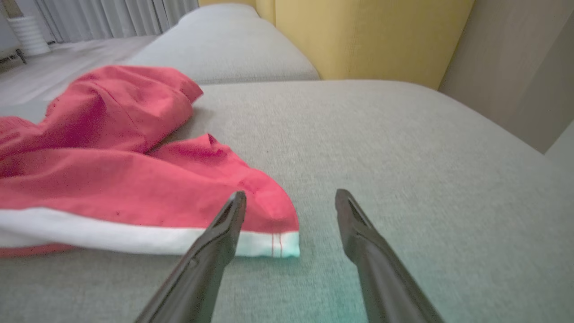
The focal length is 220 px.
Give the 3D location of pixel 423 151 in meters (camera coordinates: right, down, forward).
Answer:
(0.140, -0.029, 0.227)

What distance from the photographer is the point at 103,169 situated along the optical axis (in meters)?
0.14

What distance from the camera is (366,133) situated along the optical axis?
24.5 centimetres

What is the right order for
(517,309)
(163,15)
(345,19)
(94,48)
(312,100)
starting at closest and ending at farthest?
1. (517,309)
2. (312,100)
3. (345,19)
4. (94,48)
5. (163,15)

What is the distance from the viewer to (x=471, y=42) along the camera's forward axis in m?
0.51

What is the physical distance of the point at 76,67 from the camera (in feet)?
5.99

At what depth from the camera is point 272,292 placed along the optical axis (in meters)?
0.13

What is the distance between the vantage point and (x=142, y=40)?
103.54 inches

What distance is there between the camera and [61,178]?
13.3 centimetres

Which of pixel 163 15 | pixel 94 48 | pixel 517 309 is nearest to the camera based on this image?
pixel 517 309

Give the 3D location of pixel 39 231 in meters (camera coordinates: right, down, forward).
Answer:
(-0.139, 0.029, 0.117)

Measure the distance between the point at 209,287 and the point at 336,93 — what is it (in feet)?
1.08

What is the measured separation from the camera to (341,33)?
513 millimetres

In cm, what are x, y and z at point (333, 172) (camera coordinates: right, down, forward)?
(4.1, -0.7, 19.7)

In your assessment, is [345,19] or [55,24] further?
[55,24]

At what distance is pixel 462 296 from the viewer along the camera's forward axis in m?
0.13

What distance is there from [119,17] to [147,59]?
3.32m

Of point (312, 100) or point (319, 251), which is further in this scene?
point (312, 100)

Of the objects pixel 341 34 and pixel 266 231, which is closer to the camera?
pixel 266 231

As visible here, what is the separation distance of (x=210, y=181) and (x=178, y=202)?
23mm

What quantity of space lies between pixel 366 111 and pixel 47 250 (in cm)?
33.0

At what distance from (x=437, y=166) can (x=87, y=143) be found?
296mm

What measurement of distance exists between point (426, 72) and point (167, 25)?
354.1cm
